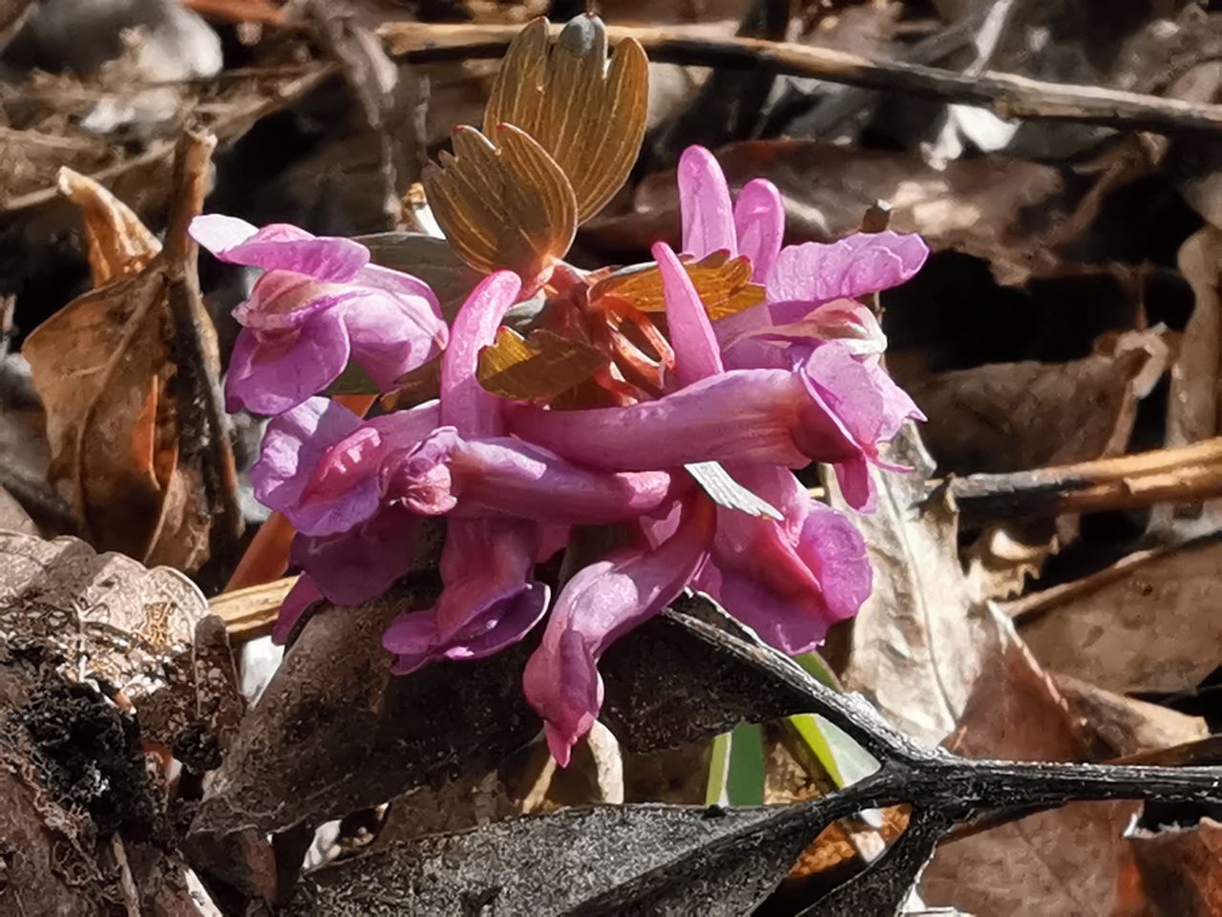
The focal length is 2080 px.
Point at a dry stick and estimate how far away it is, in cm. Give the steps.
Location: (193, 351)
Edges: (179, 142), (219, 564)
Size in pixels = √((219 - 179)² + (564 - 142)²) = 424 px
Real size ≈ 3.0 cm
Depth = focal length × real size / size in pixels = 2080 × 3.0 / 424 = 14.7 cm
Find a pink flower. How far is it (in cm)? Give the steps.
Location: (740, 422)
Edges: (516, 433), (916, 407)
Size in pixels = √((916 - 516)² + (433 - 407)²) = 401 px
Real size ≈ 2.0 cm
Depth = focal length × real size / size in pixels = 2080 × 2.0 / 401 = 10.4 cm
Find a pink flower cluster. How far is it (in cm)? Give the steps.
Location: (577, 453)
Edges: (260, 458), (919, 415)
Size in pixels = √((919 - 260)² + (458 - 415)²) = 660 px
Real size ≈ 3.4 cm
Depth = focal length × real size / size in pixels = 2080 × 3.4 / 660 = 10.7 cm
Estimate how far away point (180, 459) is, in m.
0.15
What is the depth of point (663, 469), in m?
0.11
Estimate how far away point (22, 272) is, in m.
0.18
